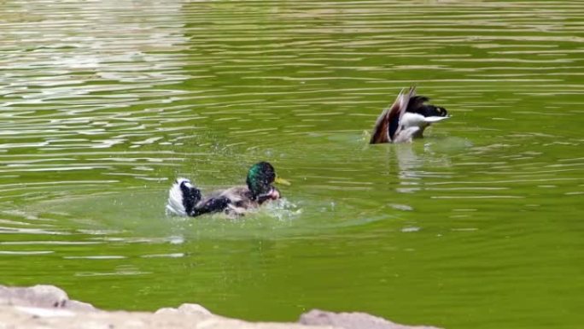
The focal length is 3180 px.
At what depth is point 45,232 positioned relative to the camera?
2427 centimetres

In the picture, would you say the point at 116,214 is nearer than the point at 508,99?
Yes

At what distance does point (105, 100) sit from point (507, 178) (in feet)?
41.4

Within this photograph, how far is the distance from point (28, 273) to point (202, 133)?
12.8 m

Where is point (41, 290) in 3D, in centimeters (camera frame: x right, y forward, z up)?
(-128, 1620, -64)

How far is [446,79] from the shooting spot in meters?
42.7

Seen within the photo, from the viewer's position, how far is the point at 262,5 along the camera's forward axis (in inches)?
2840

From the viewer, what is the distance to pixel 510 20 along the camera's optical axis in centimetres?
6028

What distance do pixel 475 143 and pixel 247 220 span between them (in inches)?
332

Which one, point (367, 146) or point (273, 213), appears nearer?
point (273, 213)

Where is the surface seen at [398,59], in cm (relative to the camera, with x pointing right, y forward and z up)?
(159, 4762, 157)

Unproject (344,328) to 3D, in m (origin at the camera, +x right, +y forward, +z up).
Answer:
(0.25, 15.27, -0.79)

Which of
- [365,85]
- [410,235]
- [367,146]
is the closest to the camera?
[410,235]

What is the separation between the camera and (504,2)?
69.4m

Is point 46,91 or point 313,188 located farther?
point 46,91

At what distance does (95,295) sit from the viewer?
2041 cm

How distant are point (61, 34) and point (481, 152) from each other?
2897 centimetres

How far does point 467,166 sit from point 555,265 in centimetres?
817

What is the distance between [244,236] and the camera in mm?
23797

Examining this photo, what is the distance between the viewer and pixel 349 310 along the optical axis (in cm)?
1937

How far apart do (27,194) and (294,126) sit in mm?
8449

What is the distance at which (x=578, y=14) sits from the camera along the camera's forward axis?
6091 cm

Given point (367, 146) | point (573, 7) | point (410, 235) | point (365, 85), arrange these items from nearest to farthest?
point (410, 235) < point (367, 146) < point (365, 85) < point (573, 7)
